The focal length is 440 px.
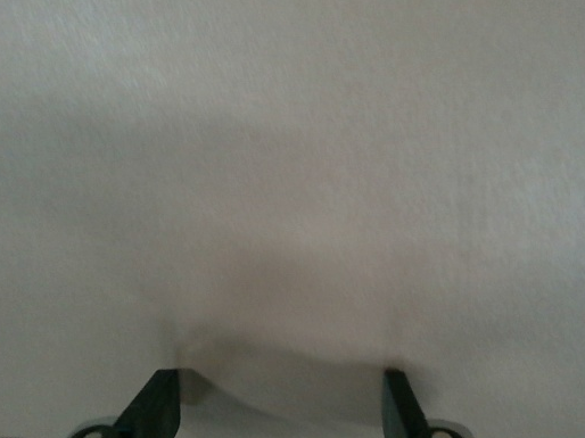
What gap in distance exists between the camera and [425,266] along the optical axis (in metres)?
0.140

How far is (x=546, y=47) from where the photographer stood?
130 mm

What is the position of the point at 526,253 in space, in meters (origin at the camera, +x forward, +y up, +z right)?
(0.137, -0.011, 0.074)

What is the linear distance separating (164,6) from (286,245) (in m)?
0.083

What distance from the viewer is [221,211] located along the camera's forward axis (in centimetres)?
14.4

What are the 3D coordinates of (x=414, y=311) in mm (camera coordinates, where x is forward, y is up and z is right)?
(142, -30, 40)

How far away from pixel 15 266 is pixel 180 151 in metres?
0.071

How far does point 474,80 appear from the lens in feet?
0.436

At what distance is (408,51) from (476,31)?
0.068 feet

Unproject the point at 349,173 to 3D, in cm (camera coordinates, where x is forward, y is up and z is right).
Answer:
(13.9, 1.4, 1.8)

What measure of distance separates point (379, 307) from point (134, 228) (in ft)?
0.279

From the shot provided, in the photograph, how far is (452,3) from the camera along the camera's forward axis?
5.17 inches

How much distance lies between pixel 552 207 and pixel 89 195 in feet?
0.489

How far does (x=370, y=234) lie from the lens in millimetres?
141

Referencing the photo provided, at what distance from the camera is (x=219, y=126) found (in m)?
0.142

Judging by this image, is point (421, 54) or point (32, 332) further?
point (32, 332)

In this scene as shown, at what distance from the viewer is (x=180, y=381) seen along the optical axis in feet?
0.498

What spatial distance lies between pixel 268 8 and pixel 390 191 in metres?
0.068

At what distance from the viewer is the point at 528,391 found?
0.141 meters
